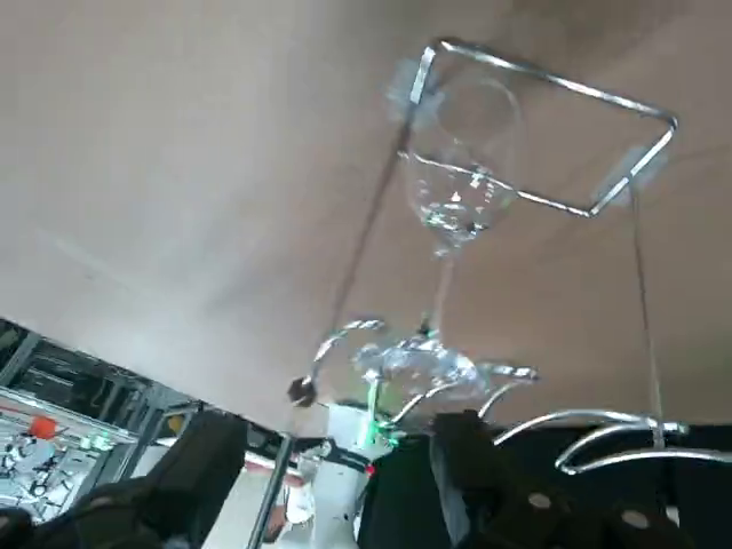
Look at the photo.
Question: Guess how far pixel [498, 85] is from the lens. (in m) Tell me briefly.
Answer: The distance between the lens and pixel [498, 85] is 0.342 m.

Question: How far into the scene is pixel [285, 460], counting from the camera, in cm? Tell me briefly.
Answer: Pixel [285, 460] lies at roughly 171.3 cm from the camera.

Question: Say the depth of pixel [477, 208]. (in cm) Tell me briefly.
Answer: In this image, the depth of pixel [477, 208] is roughly 45.8 cm.

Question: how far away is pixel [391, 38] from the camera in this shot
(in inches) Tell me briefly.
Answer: Relative to the camera, pixel [391, 38] sits at a depth of 13.1 in.

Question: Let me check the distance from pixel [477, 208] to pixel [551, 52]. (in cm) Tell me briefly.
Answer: Between pixel [477, 208] and pixel [551, 52], the distance is 17.2 cm.

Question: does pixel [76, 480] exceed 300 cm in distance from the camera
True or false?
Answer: true

